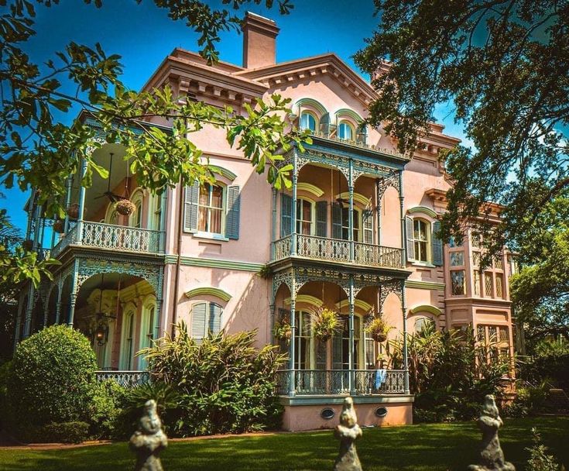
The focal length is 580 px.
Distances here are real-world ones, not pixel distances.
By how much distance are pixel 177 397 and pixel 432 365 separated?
8.83 meters

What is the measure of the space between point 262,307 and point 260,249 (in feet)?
5.69

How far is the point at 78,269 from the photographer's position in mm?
14836

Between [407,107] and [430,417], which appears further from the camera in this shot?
[430,417]

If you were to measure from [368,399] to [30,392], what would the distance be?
8943 mm

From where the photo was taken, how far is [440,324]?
68.6 feet

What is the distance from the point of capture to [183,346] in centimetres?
1459

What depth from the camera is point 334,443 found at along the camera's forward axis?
11.9 metres

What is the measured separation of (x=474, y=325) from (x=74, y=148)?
1705cm

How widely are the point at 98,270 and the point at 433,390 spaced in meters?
10.8

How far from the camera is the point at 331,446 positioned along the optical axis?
11.5 meters

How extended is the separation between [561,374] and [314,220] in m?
14.7

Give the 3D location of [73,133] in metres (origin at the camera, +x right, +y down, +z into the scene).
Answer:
(-2.53, -1.22, 6.94)

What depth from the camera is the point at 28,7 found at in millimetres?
6359

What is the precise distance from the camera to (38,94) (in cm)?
679

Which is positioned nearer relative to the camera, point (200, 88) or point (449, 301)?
point (200, 88)

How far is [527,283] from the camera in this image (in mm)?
27391

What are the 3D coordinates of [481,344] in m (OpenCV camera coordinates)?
(6.91, 3.82, 20.28)

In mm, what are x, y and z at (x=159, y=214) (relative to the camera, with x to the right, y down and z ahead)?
(-3685, -629, 17062)

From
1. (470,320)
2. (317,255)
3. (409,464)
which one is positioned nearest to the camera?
(409,464)

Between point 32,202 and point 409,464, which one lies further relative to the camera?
point 32,202

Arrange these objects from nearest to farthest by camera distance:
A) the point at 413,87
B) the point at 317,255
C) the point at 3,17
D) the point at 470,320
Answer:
the point at 3,17 → the point at 413,87 → the point at 317,255 → the point at 470,320

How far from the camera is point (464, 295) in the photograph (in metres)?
21.0
